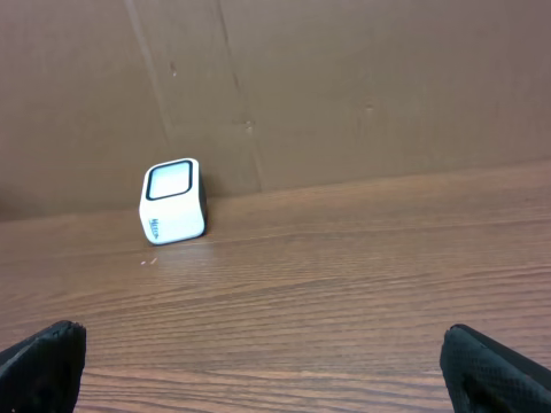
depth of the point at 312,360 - 31 centimetres.
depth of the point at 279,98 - 58 centimetres.
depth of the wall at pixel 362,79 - 54 centimetres.
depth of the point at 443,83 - 53 centimetres.
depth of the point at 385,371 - 29 centimetres.
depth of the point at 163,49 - 57 centimetres.
